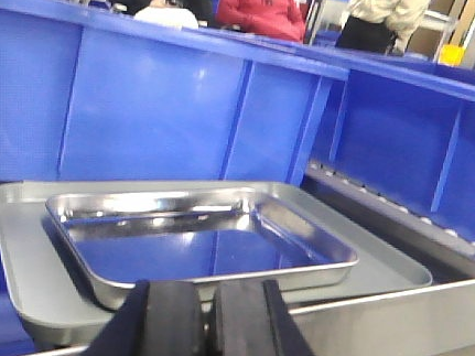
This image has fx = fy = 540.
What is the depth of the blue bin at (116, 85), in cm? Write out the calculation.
True size ≈ 16.6 cm
Edges: (101, 178), (128, 16)
Apparent size = √((128 - 101)² + (178 - 16)²) = 164 px
Depth = focal length × true size / apparent size = 540 × 16.6 / 164 = 54.7 cm
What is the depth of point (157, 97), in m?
0.563
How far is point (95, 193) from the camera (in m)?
0.519
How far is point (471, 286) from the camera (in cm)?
47.8
